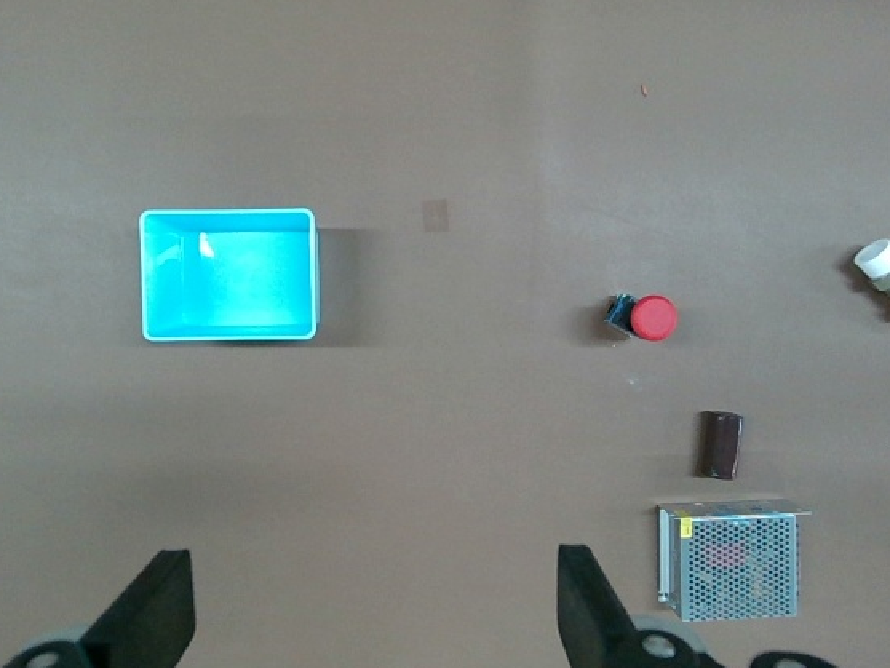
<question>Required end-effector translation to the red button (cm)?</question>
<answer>Move 21.0 centimetres right, 4.0 centimetres up and 36.1 centimetres forward.</answer>
